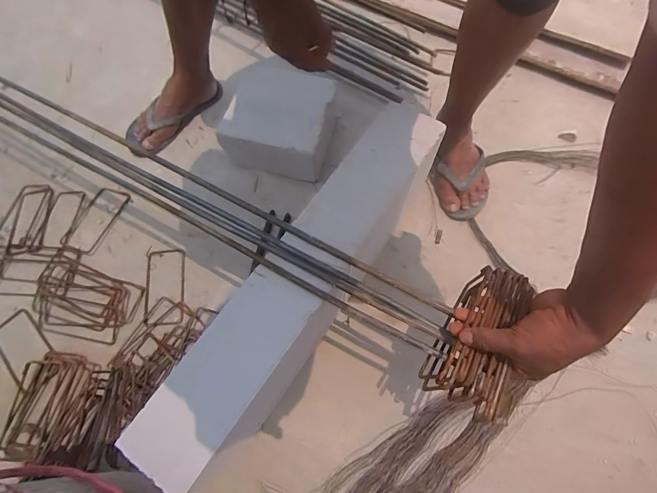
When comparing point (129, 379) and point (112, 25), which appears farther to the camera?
point (112, 25)

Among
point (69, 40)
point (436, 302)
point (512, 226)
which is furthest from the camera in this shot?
point (69, 40)

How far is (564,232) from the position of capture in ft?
2.525

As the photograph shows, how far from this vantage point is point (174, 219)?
0.783m

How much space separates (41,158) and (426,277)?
3.055 feet

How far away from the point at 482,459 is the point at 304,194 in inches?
23.16

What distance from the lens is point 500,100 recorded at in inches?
35.84

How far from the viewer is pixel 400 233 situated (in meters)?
0.769

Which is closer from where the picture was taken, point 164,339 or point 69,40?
point 164,339

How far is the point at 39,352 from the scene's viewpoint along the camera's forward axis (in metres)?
0.691

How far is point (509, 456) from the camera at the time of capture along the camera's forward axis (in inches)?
22.95

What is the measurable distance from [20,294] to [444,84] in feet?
3.574

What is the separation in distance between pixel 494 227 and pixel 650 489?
48.2 cm

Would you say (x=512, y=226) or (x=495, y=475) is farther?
(x=512, y=226)

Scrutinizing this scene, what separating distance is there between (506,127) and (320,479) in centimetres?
84.6

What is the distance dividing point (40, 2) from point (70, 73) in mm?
354

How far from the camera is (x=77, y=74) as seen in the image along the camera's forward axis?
97.0 centimetres

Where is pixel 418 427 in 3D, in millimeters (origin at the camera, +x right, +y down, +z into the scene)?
(149, 299, 604)

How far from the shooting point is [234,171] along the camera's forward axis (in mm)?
853

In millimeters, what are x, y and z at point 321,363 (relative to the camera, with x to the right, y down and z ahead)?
(-13, 209, 655)

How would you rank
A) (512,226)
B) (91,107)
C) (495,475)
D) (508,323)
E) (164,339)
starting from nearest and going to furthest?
(508,323) < (495,475) < (164,339) < (512,226) < (91,107)

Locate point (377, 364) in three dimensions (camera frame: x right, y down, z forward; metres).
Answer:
(0.087, 0.208, 0.648)

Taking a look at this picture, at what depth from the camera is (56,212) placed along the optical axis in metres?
0.807
